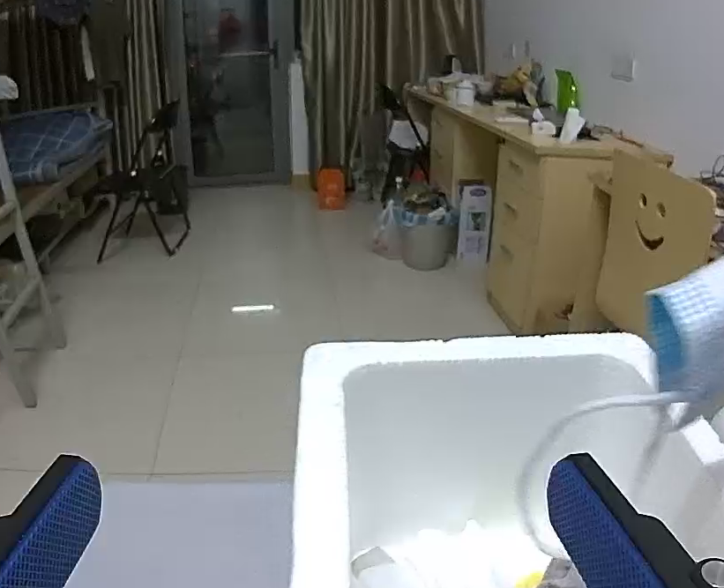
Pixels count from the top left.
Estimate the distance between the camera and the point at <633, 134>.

About 1.92m

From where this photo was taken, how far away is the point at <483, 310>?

About 2.19m

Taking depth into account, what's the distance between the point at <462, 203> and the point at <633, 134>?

About 0.86m

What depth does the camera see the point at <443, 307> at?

About 2.22m

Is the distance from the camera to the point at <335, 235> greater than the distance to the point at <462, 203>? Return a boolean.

True

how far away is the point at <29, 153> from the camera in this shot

About 2.49m

